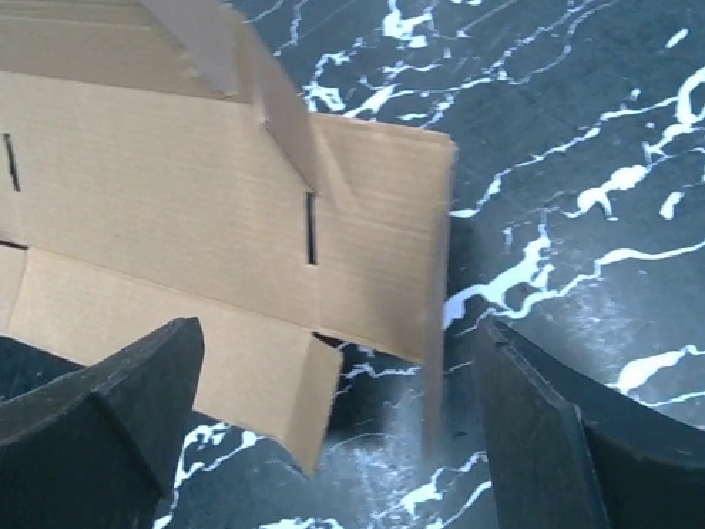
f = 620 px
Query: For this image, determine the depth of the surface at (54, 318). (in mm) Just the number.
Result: 309
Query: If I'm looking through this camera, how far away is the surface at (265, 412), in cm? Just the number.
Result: 25.5
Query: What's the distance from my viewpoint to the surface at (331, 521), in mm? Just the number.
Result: 258
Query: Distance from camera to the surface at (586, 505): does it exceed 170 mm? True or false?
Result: false
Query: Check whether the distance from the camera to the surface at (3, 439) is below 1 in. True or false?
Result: false
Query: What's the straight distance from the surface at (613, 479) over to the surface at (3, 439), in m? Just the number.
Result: 0.073
